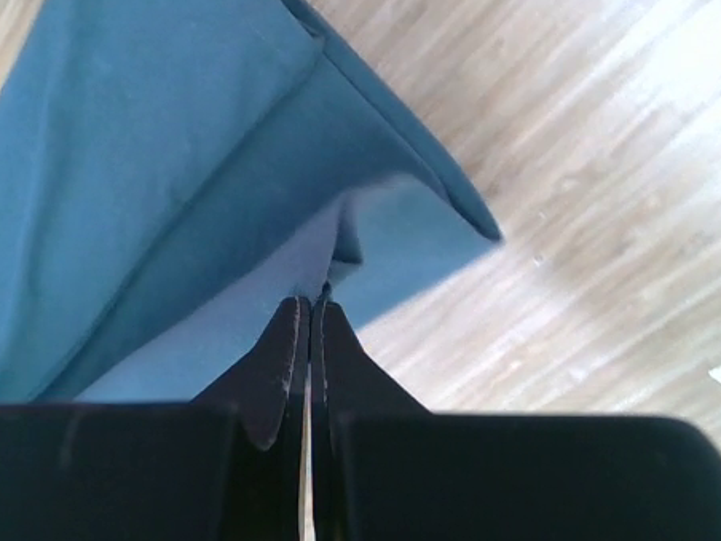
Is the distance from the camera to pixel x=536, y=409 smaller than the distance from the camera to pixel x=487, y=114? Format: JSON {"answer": false}
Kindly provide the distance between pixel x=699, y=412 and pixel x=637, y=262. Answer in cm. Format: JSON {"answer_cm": 7.3}
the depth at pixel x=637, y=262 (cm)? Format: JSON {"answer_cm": 25.6}
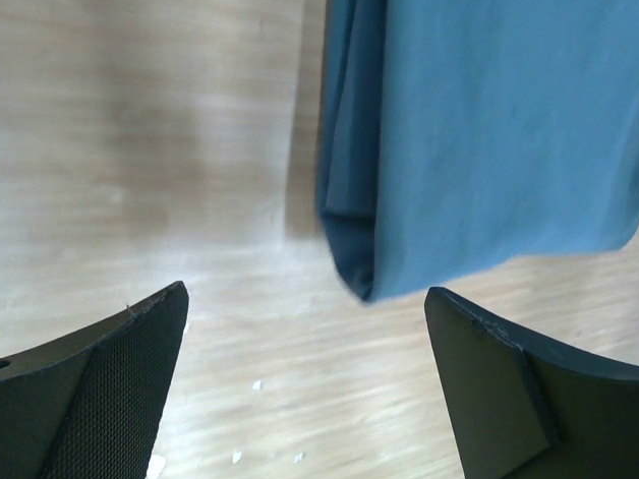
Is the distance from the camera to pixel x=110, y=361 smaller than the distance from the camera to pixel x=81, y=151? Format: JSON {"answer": true}
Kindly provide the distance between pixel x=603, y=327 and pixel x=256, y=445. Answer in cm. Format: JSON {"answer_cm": 34.9}
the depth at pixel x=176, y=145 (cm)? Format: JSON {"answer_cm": 16.5}
